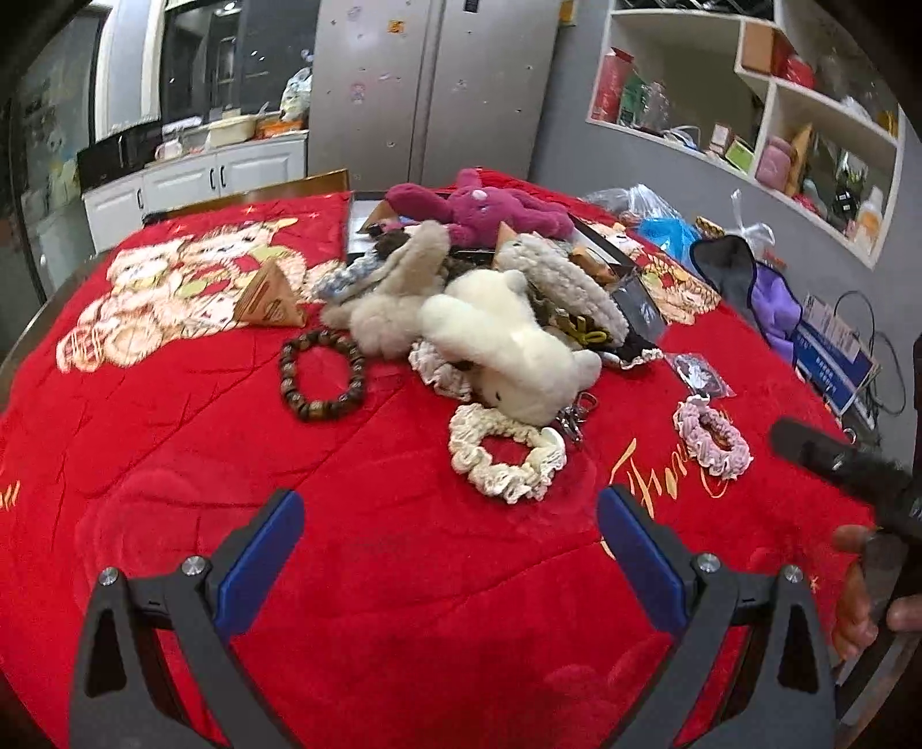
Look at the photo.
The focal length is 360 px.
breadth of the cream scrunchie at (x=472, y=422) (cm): 5
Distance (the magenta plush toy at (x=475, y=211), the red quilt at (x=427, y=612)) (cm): 37
